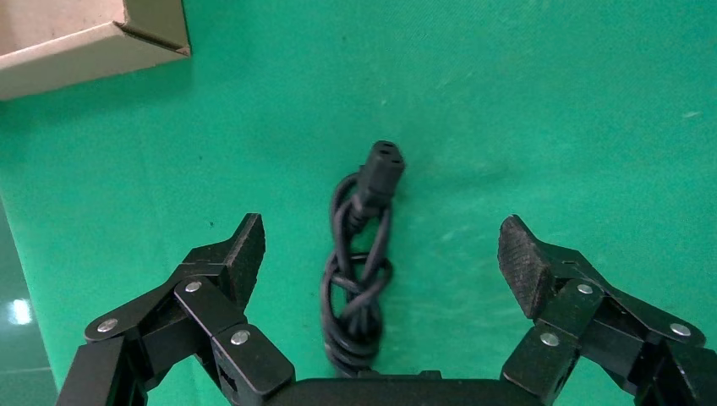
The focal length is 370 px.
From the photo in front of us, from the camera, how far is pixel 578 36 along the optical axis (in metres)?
0.198

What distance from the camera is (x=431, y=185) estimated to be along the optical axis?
22.7 centimetres

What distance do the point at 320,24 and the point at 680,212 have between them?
0.767 feet

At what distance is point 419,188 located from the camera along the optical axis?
0.229 m

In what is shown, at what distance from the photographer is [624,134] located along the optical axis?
20.0cm

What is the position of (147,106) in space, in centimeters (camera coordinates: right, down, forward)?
(-15.3, -7.3, 26.4)

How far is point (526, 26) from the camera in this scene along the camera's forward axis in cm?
20.3

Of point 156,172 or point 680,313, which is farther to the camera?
point 156,172

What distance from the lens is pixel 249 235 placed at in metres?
0.140

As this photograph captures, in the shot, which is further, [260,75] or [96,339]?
[260,75]

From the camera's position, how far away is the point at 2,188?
304mm

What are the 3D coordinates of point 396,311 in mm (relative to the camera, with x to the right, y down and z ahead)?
(24, 69, 245)

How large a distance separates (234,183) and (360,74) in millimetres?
114

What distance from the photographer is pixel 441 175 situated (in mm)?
225

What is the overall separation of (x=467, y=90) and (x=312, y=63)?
9.8cm

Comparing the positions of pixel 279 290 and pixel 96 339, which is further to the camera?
pixel 279 290

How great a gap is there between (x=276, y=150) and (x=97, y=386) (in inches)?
7.42

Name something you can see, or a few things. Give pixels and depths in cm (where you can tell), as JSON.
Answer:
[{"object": "box", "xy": [128, 35], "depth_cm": 19.4}, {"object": "power cord", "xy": [358, 278]}]
